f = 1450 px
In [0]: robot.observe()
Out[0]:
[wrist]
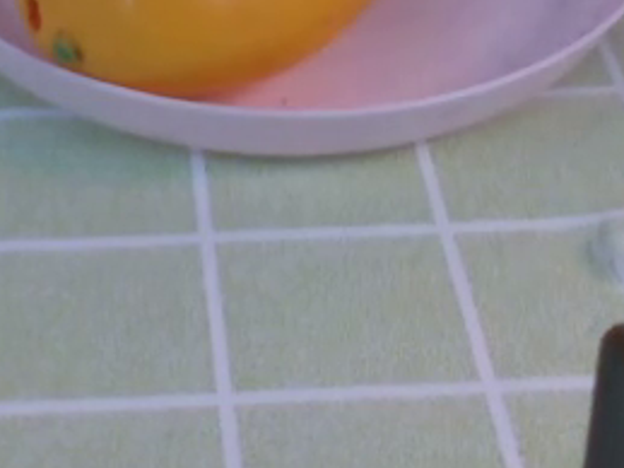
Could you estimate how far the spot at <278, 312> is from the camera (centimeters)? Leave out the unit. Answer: 28.2
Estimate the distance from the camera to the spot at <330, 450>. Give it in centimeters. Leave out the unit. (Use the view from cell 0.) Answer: 26.0
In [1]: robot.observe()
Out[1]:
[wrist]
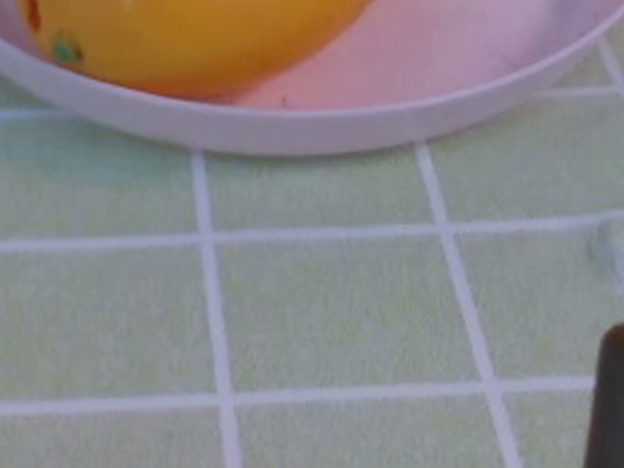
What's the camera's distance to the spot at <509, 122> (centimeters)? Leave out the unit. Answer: 32.4
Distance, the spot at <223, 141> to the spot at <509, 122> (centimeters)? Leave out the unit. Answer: 6.6
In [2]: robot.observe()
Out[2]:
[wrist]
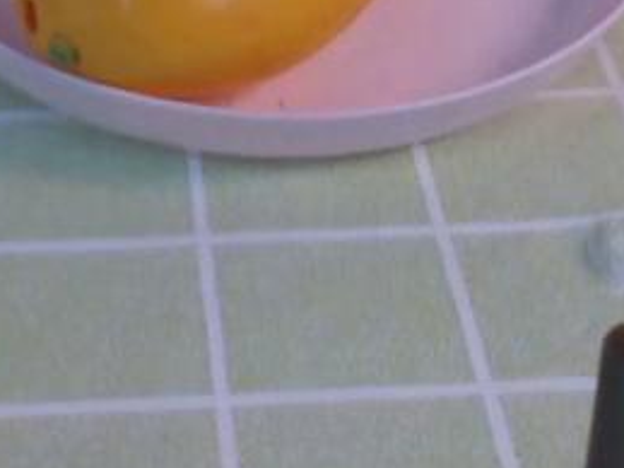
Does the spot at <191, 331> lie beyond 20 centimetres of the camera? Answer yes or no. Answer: Yes.
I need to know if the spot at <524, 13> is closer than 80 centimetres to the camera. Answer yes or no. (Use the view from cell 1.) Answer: Yes.
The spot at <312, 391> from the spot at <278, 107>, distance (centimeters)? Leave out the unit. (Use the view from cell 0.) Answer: 7.5
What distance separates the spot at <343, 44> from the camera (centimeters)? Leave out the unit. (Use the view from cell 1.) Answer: 33.6
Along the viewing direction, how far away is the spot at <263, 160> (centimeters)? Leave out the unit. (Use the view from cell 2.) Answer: 31.1
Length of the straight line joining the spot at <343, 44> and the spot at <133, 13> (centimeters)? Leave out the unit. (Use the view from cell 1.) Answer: 6.8
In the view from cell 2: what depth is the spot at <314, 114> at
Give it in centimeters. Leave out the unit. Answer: 29.4
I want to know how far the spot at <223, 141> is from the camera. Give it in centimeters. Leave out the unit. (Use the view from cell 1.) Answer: 29.9
